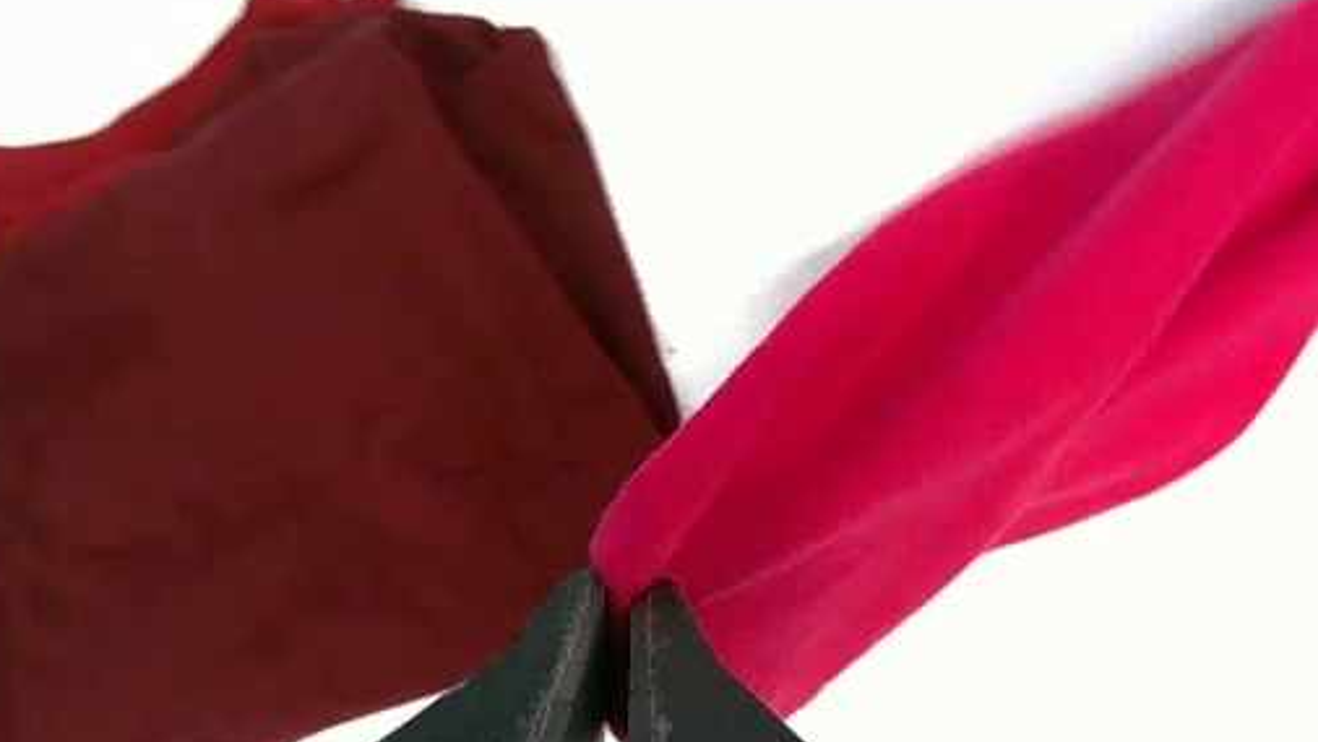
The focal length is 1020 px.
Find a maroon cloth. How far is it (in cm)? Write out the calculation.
Location: (217, 472)
Opposite edges: (128, 158), (339, 719)
Apparent size = √((339 − 128)² + (719 − 158)²) = 599 px
Actual size ≈ 19.1 cm
Depth = focal length × actual size ÷ apparent size = 1020 × 19.1 ÷ 599 = 32.5 cm
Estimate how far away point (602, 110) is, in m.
0.34
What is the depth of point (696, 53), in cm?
33.8
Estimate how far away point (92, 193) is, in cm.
31.8
